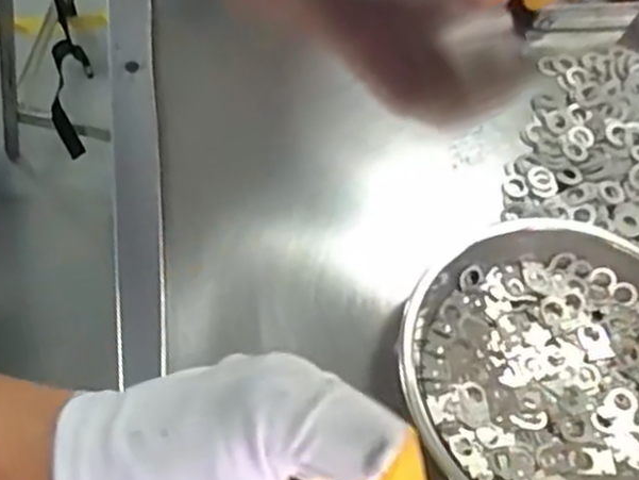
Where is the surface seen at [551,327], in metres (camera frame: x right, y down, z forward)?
(0.107, 0.041, 0.383)

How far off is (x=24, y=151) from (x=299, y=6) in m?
0.848

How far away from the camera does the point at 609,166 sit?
1.414 ft

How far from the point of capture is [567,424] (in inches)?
14.21

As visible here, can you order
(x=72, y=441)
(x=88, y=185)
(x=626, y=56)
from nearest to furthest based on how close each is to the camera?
1. (x=72, y=441)
2. (x=626, y=56)
3. (x=88, y=185)

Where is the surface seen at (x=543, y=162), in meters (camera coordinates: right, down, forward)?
(0.117, -0.041, 0.435)

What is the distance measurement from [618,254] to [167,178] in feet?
0.961

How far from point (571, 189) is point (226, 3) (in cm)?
22.3

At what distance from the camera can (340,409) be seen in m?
0.245

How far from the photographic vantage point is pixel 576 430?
1.179 feet

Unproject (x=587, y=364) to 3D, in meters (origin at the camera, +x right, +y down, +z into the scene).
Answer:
(0.121, 0.057, 0.375)

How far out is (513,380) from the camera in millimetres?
368

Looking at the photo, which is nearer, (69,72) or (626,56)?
(626,56)

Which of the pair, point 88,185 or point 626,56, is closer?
point 626,56

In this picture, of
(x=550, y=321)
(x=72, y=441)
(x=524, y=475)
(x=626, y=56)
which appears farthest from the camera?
(x=626, y=56)

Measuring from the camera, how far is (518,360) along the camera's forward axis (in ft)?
1.224

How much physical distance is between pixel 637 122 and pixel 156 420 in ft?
1.055

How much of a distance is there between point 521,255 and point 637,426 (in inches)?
3.57

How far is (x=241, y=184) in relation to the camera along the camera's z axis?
0.550m

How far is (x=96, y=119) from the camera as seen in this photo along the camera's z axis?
1.178 meters

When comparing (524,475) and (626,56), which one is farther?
(626,56)

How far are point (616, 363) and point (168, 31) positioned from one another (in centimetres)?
30.4

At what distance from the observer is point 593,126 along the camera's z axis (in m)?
0.446
